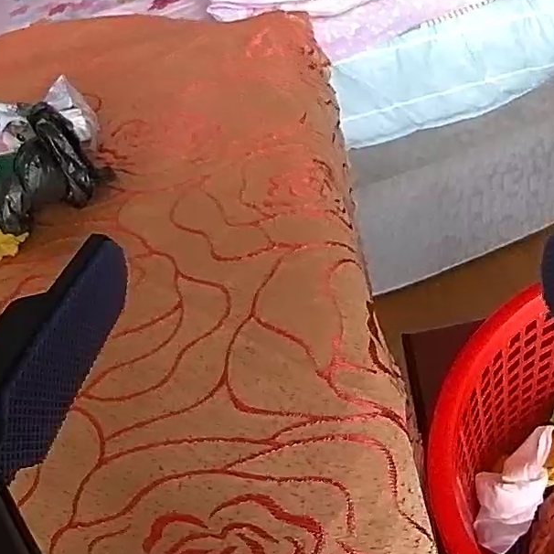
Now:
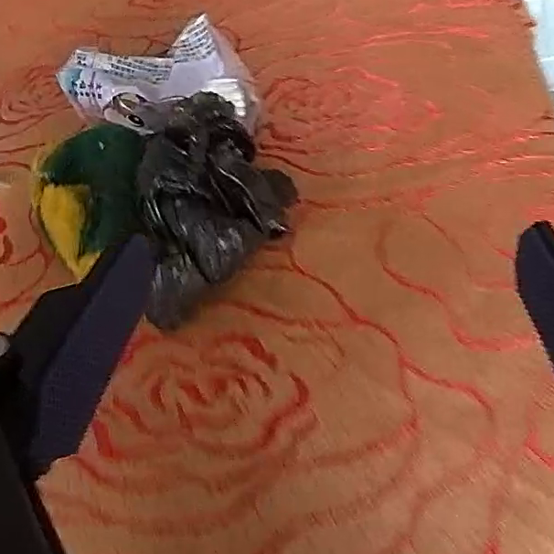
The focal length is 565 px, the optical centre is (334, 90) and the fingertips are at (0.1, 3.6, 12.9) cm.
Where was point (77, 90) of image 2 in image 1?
out of view
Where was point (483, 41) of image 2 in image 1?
[269, 80]
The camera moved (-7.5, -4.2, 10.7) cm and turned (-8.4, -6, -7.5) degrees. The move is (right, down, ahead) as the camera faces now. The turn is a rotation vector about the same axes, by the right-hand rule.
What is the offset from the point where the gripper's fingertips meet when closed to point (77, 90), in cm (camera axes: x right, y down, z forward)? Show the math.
Same point in image 1: out of view, so can't triangulate
Depth ≈ 19.7 cm
Right of the camera ≈ -9.7 cm
Down from the camera ≈ 0.0 cm
Offset = (right, down, depth) - fingertips = (-9.7, 0.0, 19.7) - (0.1, 3.6, 12.9) = (-9.8, -3.6, 6.8) cm
Is that point where the fingertips would close? no
